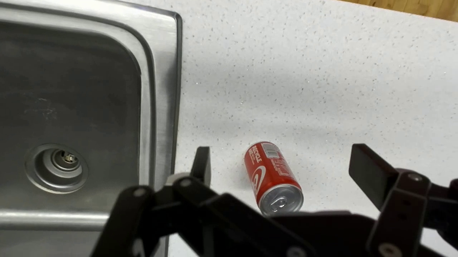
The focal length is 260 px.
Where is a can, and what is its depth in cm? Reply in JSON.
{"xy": [266, 168], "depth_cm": 33.2}
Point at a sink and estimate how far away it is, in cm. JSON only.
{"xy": [89, 92], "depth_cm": 44.9}
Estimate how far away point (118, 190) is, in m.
0.533
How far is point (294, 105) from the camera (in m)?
0.373
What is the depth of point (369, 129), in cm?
40.6
